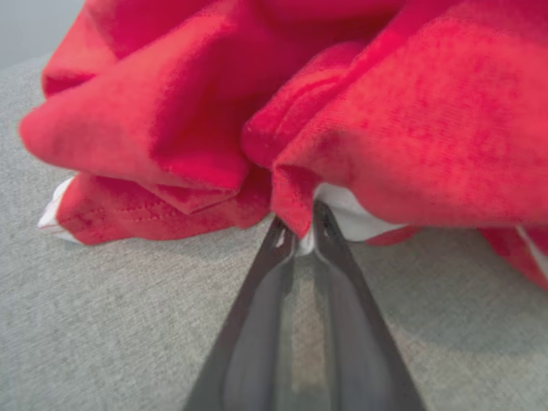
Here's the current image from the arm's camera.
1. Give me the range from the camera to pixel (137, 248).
It's roughly 11.7cm from the lens.
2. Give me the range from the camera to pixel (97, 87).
It's roughly 7.2cm from the lens.
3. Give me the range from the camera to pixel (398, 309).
It's roughly 9.8cm from the lens.
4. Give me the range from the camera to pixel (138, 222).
It's roughly 11.2cm from the lens.
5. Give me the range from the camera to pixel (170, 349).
It's roughly 9.7cm from the lens.
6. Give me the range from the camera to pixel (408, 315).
It's roughly 9.7cm from the lens.
